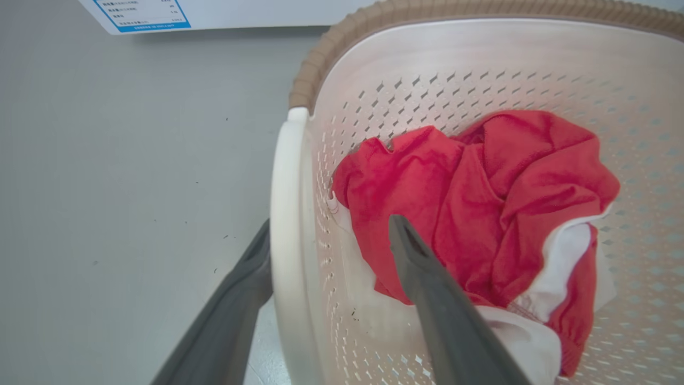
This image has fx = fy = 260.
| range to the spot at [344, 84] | 0.14 meters. |
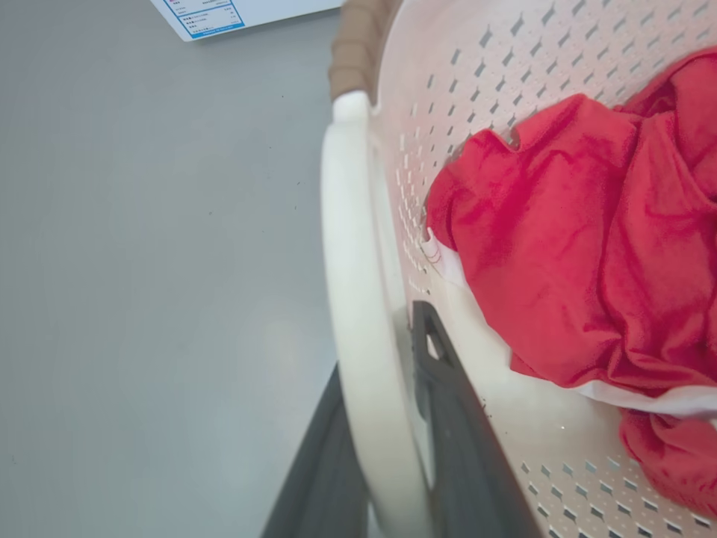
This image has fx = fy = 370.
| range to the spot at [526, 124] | 0.18 meters. |
